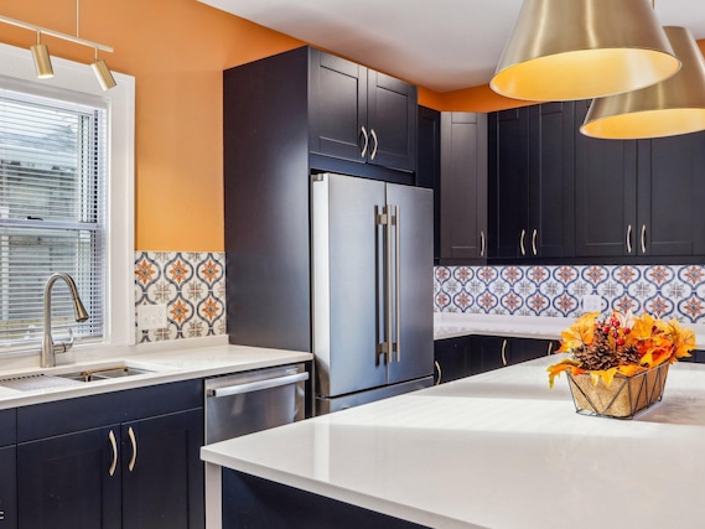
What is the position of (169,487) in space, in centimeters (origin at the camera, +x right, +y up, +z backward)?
(-70, -85, -252)

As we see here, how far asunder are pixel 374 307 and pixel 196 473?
122cm

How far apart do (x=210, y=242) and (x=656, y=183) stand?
102 inches

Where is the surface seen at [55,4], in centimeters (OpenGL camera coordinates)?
(-129, 113, -285)

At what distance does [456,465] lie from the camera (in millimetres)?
1307

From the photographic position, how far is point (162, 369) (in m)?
2.68

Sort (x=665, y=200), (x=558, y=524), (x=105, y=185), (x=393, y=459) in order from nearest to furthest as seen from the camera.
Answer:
(x=558, y=524) → (x=393, y=459) → (x=105, y=185) → (x=665, y=200)

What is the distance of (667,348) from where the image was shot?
1.75 meters

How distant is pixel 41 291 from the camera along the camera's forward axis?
279 centimetres

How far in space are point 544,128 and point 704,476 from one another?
11.2ft

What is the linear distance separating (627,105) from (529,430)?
0.95 metres

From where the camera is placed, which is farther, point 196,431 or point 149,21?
point 149,21

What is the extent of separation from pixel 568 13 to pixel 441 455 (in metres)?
0.93

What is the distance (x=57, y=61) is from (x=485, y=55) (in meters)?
2.69

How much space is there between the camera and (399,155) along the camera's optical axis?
3739mm

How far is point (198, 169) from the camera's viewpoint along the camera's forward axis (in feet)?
11.2

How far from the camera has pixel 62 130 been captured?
2.87 metres

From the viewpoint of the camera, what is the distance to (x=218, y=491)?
142cm

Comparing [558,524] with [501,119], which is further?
[501,119]

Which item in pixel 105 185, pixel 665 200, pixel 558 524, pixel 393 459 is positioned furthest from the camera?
pixel 665 200

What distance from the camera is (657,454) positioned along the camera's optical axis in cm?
138

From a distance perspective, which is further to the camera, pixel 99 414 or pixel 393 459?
pixel 99 414

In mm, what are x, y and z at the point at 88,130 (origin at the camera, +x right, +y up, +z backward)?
(-1192, 604, -2964)
